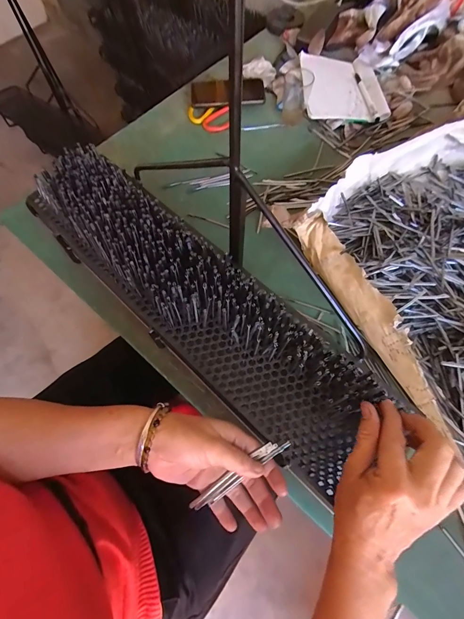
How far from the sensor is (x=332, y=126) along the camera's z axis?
0.636 meters

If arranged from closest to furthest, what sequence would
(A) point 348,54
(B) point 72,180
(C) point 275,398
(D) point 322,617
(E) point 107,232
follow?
(D) point 322,617 < (C) point 275,398 < (E) point 107,232 < (B) point 72,180 < (A) point 348,54

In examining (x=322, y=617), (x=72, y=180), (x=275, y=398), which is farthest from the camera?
(x=72, y=180)

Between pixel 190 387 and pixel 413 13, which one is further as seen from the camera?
pixel 413 13

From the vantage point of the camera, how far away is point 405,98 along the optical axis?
645 mm

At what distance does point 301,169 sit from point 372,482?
55.2 centimetres

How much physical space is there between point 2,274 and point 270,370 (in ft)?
4.305

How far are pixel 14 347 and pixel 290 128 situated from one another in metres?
1.195

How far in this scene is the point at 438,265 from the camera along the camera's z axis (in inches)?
17.71

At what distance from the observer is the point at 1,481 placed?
0.272 m

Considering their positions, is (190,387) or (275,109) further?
(275,109)

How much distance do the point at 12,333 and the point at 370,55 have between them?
1.428 metres

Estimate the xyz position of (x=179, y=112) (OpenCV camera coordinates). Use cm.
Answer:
(-11.6, -43.9, 66.7)

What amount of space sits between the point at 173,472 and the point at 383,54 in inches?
39.06

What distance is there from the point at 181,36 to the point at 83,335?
109.6cm

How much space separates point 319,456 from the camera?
329 mm

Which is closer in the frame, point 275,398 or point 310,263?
point 275,398

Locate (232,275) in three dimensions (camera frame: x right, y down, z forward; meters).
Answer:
(0.001, -0.042, 0.363)

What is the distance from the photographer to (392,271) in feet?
1.505

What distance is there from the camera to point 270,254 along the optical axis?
528mm

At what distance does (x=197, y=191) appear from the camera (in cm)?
59.0

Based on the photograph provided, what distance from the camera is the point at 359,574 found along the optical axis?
23.7 centimetres

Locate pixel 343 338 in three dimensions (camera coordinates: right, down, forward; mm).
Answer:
(172, 44, 457)
